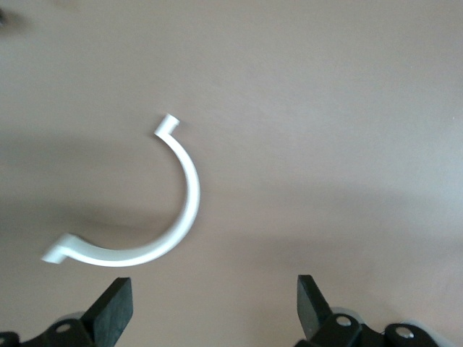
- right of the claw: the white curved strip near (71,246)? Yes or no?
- no
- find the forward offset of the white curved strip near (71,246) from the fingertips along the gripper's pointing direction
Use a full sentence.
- The approach depth from the fingertips to the white curved strip near (71,246) is about 12.6 centimeters.
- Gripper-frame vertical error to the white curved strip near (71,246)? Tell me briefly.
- Move the gripper 2.2 centimeters down.
